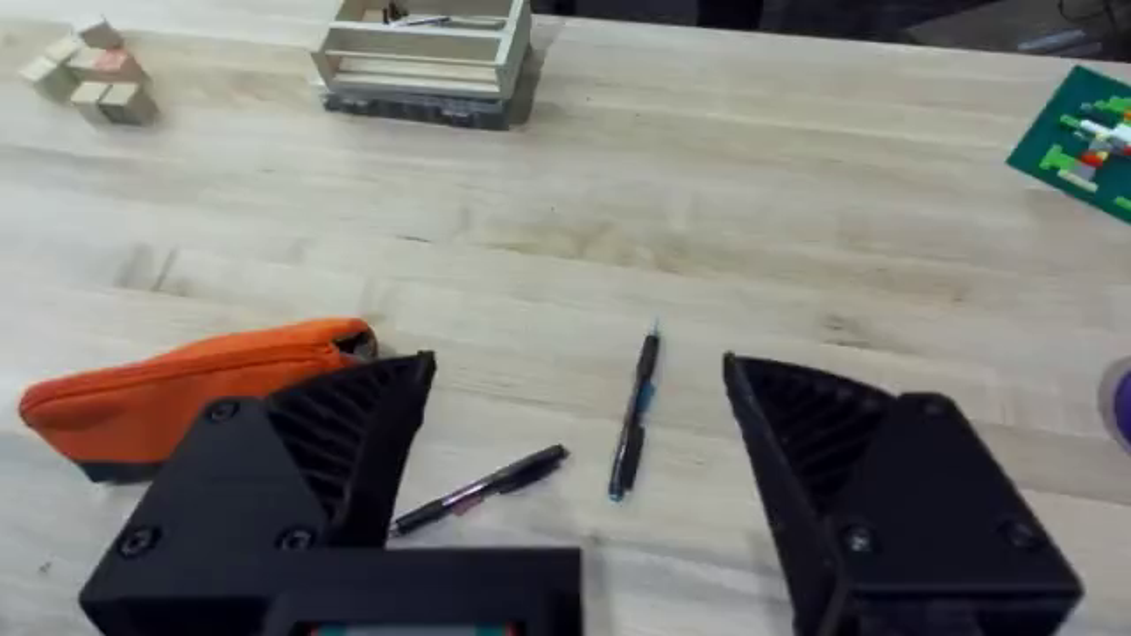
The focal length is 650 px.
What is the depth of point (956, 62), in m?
0.651
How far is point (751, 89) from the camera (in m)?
0.647
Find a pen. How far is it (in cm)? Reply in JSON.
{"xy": [630, 444], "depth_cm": 46.9}
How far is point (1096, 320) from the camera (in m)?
0.505
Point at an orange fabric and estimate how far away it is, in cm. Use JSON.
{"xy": [112, 414], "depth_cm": 43.2}
